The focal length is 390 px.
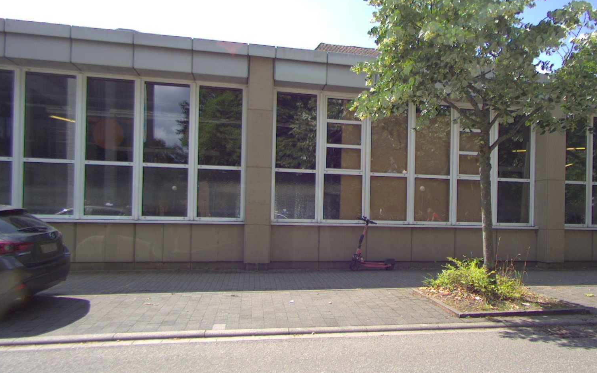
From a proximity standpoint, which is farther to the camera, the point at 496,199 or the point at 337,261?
the point at 496,199

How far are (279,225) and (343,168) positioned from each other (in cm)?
205

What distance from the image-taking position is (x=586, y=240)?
33.4 ft

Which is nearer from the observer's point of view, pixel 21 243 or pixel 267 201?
pixel 21 243

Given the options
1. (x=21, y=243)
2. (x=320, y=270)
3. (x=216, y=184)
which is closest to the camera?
(x=21, y=243)

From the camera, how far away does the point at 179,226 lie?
8.90m

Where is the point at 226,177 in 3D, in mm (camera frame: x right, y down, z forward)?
(-1636, -194, 9220)

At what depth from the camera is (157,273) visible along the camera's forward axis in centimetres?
806

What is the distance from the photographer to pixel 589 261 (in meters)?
10.2

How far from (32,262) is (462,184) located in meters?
9.16

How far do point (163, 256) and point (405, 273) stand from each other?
5329 millimetres

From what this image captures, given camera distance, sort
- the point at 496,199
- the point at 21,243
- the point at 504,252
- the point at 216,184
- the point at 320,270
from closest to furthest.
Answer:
the point at 21,243
the point at 320,270
the point at 216,184
the point at 504,252
the point at 496,199

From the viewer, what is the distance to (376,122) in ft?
32.2

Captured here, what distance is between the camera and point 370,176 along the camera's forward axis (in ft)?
31.9

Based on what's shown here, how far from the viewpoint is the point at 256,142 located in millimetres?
8845

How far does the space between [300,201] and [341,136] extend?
6.11 ft

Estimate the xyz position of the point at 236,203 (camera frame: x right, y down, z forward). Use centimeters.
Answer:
(-143, 39, 926)

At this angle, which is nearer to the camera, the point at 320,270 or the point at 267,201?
the point at 320,270

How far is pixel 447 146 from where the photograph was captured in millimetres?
9923

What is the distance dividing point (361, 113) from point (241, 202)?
399 cm

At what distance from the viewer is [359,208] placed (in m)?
9.59

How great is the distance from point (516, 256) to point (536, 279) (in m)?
2.29

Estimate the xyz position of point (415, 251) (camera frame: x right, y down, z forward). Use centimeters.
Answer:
(294, 158, 959)
